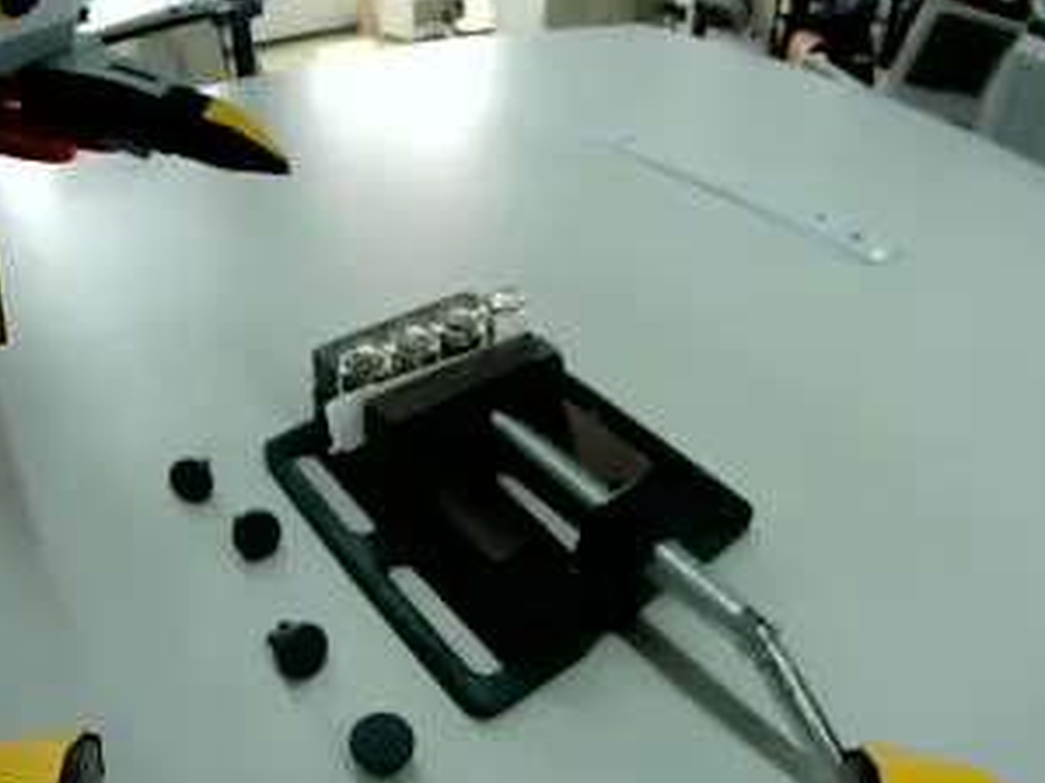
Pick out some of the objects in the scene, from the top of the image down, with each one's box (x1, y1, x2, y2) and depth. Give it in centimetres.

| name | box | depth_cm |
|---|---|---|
| clear plastic ruler | [587, 136, 898, 266] | 54.7 |
| small black round cap | [168, 458, 213, 503] | 28.4 |
| small black round cap | [231, 510, 283, 559] | 26.2 |
| small black round cap | [269, 622, 329, 682] | 22.2 |
| small black round cap | [349, 713, 416, 780] | 19.4 |

